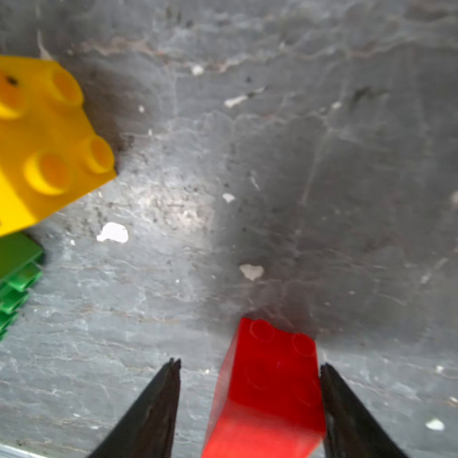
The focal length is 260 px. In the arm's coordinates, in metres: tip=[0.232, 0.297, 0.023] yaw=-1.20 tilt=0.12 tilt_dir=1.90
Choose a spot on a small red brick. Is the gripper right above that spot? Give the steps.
Small red brick: at (266, 380)
Going straight down, the gripper lands at: (253, 376)
Offset right in the image: about 0.005 m
Offset up in the image: about 0.008 m
Image right, in the arm's axes = (cos(yaw), sin(yaw)) = (cos(-1.20), sin(-1.20)) = (0.362, -0.932)
Image up, in the arm's axes = (-sin(yaw), cos(yaw)) = (0.932, 0.362)
Move = offset right * image right + offset up * image up = 0.005 * (0.362, -0.932) + 0.008 * (0.932, 0.362) = (0.009, -0.002) m
New position = tip + move = (0.232, 0.297) + (0.009, -0.002) = (0.241, 0.295) m
Length of the move = sqrt(0.009^2 + (-0.002)^2) = 0.009 m
Lined up (within 0.02 m)? 0.009 < 0.02, so yes
